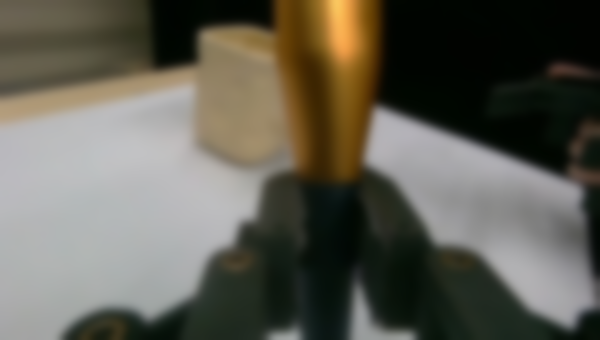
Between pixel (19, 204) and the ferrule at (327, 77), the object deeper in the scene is pixel (19, 204).
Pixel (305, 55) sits 7 centimeters from the camera.
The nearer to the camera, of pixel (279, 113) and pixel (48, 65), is pixel (279, 113).
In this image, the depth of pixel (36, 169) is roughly 28 centimeters.
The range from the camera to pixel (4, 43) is 123 centimeters.
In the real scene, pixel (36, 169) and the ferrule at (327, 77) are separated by 30 centimeters, point to point.
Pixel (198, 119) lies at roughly 35 centimeters from the camera.
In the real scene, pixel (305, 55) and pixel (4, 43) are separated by 159 centimeters, point to point.
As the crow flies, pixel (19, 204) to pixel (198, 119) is 16 centimeters.
